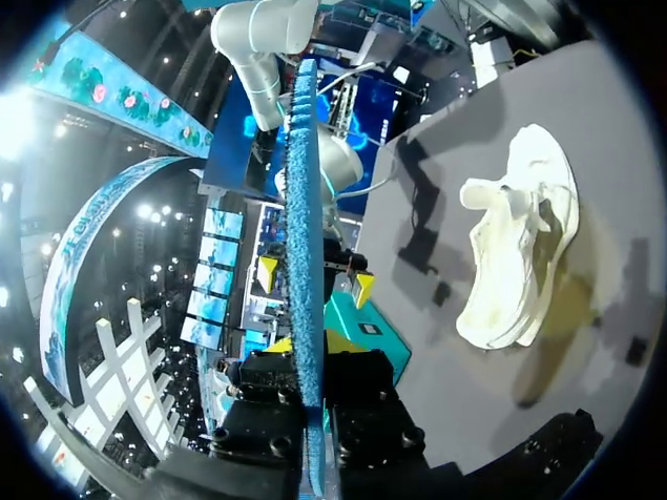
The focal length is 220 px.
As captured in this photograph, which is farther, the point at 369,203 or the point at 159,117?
the point at 159,117

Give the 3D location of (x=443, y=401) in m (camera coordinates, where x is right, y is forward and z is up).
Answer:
(0.203, 0.297, -0.275)

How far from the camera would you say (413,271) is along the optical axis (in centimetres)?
52.8

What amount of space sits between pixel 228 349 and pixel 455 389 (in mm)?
7205

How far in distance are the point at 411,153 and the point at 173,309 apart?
726.5 cm

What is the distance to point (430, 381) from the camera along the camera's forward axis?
1.161ft

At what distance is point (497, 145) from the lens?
0.286 meters

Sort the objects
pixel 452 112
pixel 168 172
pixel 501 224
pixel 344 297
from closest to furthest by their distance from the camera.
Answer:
pixel 501 224, pixel 452 112, pixel 344 297, pixel 168 172

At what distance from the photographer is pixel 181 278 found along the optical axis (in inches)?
218.34

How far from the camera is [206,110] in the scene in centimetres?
414.9

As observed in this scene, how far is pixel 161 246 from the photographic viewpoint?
14.784 ft

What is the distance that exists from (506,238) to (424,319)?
0.292 m

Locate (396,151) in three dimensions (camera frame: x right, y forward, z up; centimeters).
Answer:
(23.6, 74.8, 36.4)

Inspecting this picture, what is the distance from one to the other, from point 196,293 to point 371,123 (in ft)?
20.656

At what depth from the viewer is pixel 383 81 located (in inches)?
82.11

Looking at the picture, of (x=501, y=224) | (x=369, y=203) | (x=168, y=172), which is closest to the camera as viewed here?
(x=501, y=224)

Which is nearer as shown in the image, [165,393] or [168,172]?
[168,172]

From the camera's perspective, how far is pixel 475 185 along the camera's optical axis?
0.529ft

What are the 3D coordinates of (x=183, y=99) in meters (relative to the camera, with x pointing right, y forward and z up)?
(-3.330, 3.245, 3.389)

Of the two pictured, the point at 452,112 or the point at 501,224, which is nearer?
the point at 501,224

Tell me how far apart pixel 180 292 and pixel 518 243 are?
7.379 meters

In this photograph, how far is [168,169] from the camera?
12.901 feet

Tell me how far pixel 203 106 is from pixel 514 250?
245.65 inches
